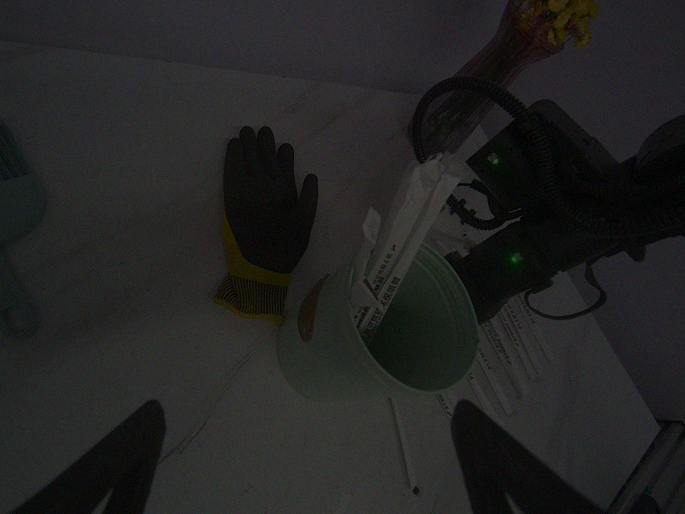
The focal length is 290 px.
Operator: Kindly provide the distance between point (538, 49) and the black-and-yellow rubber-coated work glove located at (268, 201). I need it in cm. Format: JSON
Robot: {"result_cm": 40.4}
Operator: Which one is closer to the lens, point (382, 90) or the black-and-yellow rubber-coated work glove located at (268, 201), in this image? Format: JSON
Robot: {"result": "black-and-yellow rubber-coated work glove located at (268, 201)"}
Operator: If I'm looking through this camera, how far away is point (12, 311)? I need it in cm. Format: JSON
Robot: {"result_cm": 20.4}
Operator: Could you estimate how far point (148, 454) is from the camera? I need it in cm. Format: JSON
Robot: {"result_cm": 8.0}
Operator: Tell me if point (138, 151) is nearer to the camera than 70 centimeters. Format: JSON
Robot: {"result": true}
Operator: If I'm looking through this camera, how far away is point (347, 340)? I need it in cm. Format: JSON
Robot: {"result_cm": 18.2}
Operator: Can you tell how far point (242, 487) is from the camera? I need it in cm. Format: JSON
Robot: {"result_cm": 24.0}
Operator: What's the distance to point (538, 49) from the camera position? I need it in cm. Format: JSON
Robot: {"result_cm": 40.9}
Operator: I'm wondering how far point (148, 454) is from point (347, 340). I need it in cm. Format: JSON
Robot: {"result_cm": 11.9}
